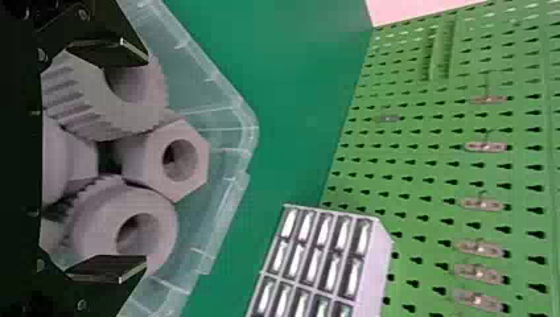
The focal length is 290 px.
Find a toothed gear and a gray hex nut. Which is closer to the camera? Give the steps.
Toothed gear: pixel (106, 103), depth ~ 24.4 cm
Gray hex nut: pixel (152, 167), depth ~ 30.8 cm
Comparison: 24.4 < 30.8
Closer: toothed gear
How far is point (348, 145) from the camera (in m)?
0.896
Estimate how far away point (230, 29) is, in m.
0.529
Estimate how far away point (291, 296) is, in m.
0.556
